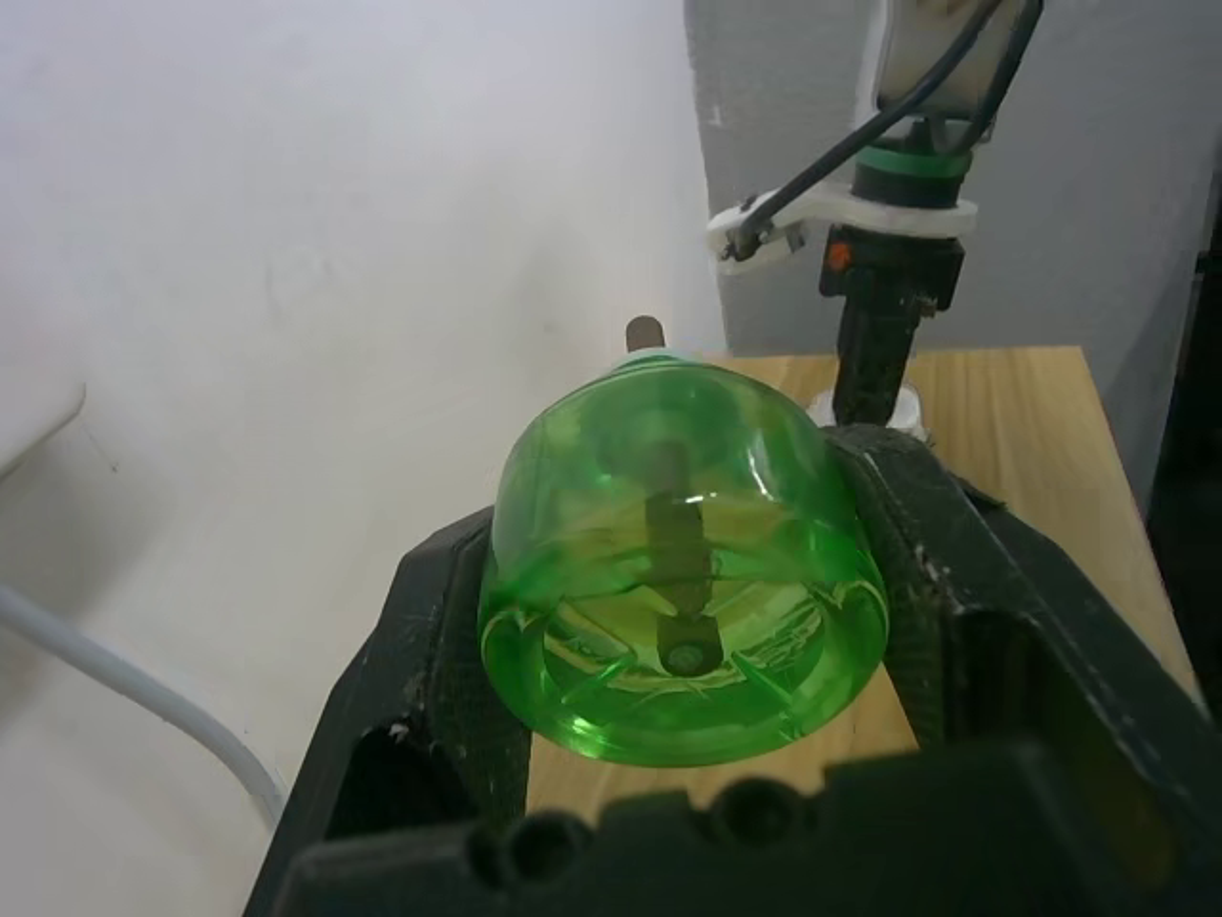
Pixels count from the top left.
Input: I'm about to grab the green translucent liquid bottle at column 684, row 612. How wide is it?
Output: It's about 0.042 m across.
